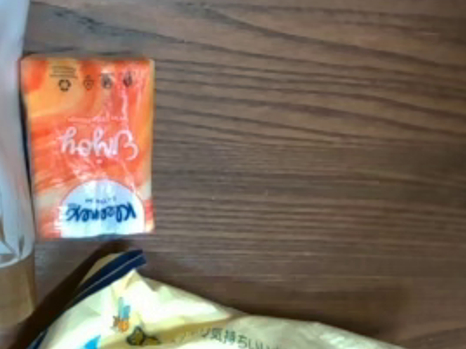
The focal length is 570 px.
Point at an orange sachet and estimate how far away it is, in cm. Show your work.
Pixel: (89, 94)
Edge pixels: (86, 59), (86, 237)
Size in pixels = 237 - 59 = 178 px
Physical size ≈ 7.3 cm
Depth = focal length * physical size / size in pixels = 570 * 7.3 / 178 = 23.4 cm
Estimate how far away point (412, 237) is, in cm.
31.8
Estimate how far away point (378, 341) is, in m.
0.309
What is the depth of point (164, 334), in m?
0.285
